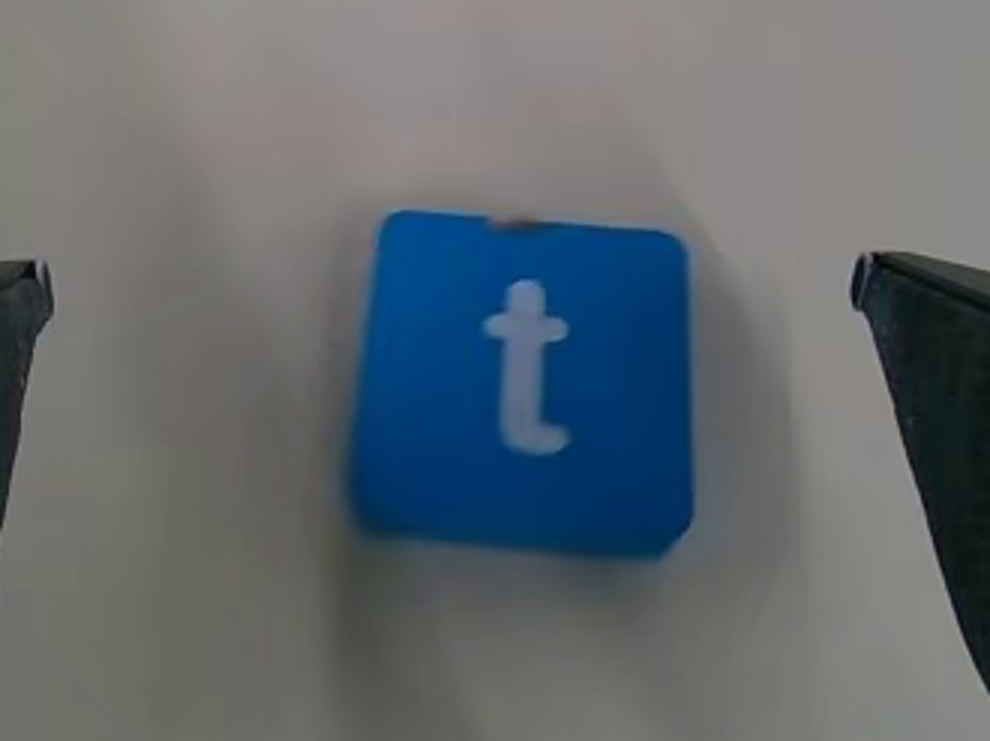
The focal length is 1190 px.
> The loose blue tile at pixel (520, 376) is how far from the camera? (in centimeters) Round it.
11 cm
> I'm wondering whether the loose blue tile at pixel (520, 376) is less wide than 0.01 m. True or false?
false
